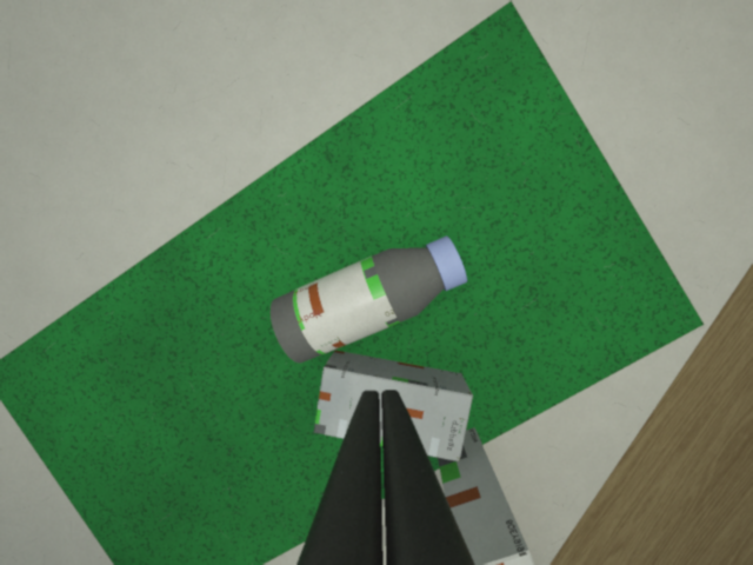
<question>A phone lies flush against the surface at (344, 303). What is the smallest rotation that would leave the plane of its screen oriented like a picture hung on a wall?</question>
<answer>approximately 80 deg</answer>
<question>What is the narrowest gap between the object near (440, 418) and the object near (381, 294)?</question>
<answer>approximately 0.5 centimeters</answer>
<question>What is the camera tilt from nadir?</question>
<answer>approximately 6 deg</answer>
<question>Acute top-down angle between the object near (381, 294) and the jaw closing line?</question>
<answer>approximately 22 deg</answer>
